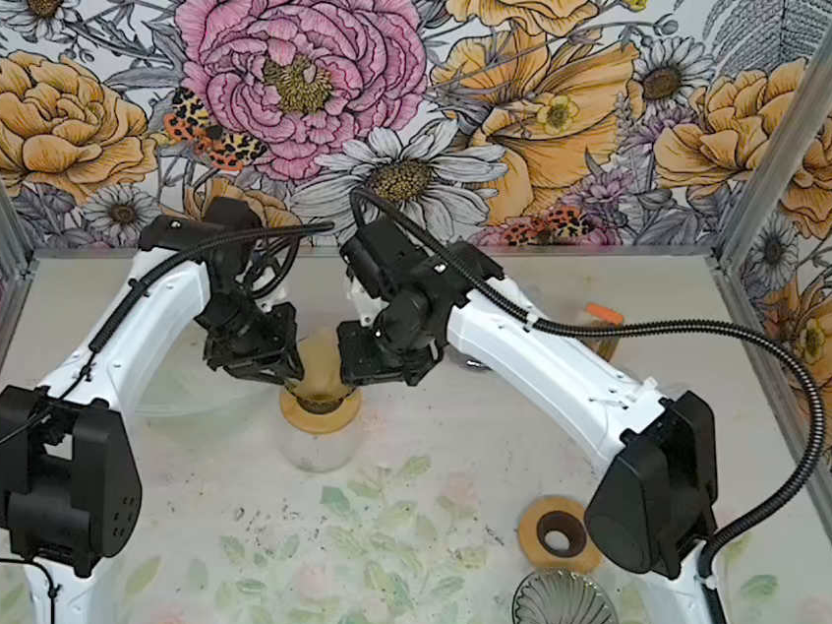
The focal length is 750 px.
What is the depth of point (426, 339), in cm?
73.1
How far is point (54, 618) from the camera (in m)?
0.587
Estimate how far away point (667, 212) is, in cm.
124.6
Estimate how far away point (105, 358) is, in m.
0.569
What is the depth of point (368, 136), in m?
1.126
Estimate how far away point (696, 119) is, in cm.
110.7
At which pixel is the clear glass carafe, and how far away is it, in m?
(317, 453), 1.005 m
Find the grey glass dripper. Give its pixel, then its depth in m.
(564, 617), 0.829 m
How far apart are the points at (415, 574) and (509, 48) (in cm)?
70.0
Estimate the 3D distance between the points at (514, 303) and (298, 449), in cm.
46.9
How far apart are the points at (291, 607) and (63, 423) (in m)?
0.426
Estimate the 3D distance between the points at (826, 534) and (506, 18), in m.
0.777
